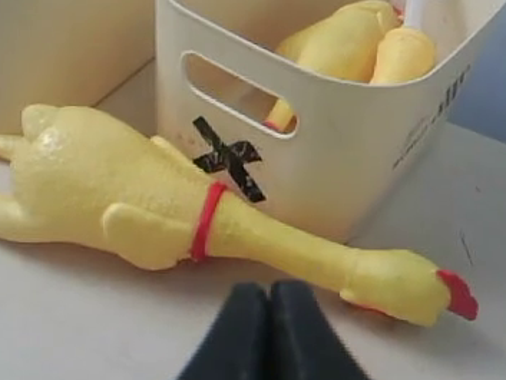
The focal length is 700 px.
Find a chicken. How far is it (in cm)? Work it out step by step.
Pixel: (96, 185)
Edge pixels: (156, 270), (181, 153)
Span in the image = sqrt((181 - 156)^2 + (270 - 153)^2) = 120 px
Actual span ≈ 7.1 cm
Depth = focal length * actual span / span in the image = 700 * 7.1 / 120 = 41.4 cm
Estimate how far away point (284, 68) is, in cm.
35.7
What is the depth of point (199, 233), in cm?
38.8
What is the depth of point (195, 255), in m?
0.395
